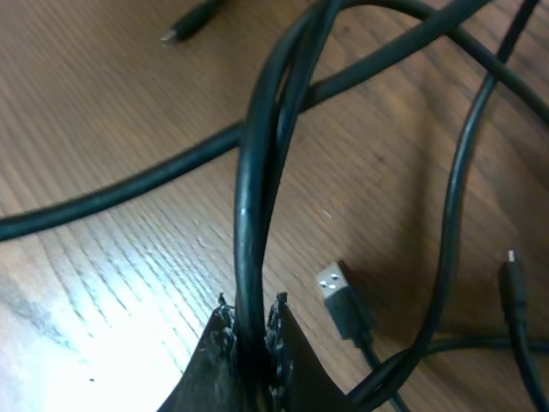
the spot at (134, 108) camera depth - 19.2 centimetres
the spot at (134, 108) → the spot at (517, 94) length - 18.3 centimetres
the spot at (418, 187) depth (from camera) - 17.2 centimetres
the spot at (456, 393) range from camera - 15.7 centimetres
